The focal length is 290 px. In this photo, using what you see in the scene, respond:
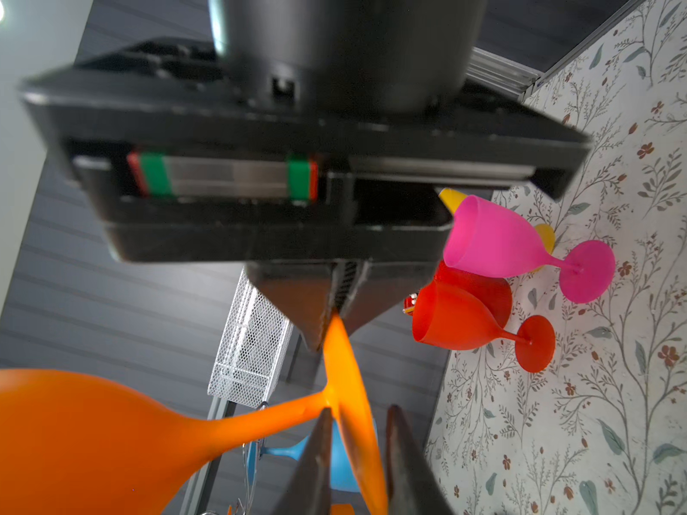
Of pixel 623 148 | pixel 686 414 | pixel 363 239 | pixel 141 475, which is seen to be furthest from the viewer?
pixel 623 148

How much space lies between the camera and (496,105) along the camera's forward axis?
70 mm

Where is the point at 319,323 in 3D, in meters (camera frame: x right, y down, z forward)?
(-0.007, 0.020, 0.091)

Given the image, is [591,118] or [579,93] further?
[579,93]

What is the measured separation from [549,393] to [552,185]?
39.1 cm

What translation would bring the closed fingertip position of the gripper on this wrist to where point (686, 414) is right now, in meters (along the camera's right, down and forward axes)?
(0.268, 0.065, 0.120)

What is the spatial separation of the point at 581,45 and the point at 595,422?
544mm

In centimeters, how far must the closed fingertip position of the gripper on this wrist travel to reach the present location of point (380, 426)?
66.4

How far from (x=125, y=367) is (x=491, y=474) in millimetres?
732

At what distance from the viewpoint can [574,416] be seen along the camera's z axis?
306 millimetres

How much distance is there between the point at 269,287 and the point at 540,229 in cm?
49.9

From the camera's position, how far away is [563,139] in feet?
0.186

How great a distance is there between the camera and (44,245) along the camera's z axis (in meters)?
0.642

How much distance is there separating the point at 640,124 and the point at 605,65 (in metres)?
0.141

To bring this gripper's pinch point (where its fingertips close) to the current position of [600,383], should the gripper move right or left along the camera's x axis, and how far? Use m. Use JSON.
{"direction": "right", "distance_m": 0.264}

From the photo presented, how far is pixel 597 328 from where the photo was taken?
30.7 cm

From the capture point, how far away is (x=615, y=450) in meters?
0.257

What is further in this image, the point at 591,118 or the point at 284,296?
the point at 591,118

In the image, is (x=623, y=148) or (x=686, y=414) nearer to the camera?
(x=686, y=414)

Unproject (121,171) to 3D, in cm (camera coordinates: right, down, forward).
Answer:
(-3.5, -1.3, 4.8)

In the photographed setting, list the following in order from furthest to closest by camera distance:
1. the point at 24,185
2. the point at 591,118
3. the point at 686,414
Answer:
the point at 24,185 → the point at 591,118 → the point at 686,414

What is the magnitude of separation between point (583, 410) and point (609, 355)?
63mm

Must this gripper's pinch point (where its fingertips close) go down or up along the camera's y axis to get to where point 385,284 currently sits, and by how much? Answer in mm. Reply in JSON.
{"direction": "up", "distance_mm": 45}

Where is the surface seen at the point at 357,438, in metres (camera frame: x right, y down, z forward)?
(0.004, 0.049, 0.084)

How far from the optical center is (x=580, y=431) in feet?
0.967

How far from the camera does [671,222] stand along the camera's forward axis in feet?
0.851

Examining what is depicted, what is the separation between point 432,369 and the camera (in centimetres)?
67.2
